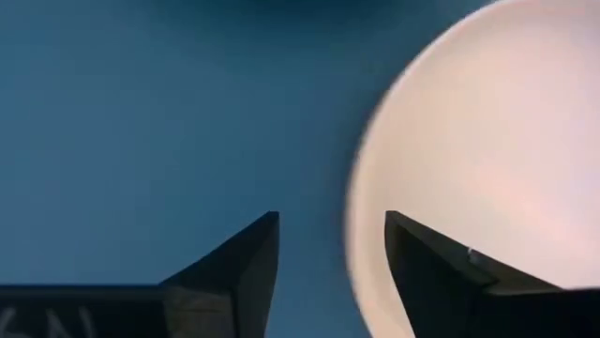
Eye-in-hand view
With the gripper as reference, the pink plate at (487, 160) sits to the right.
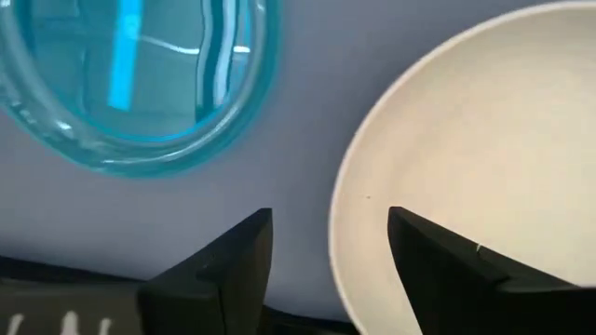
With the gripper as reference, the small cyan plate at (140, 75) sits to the left.
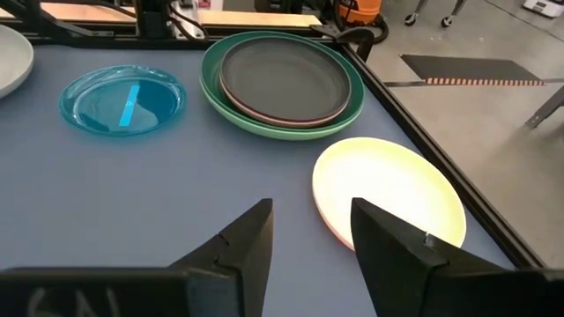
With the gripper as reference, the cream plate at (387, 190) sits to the right.
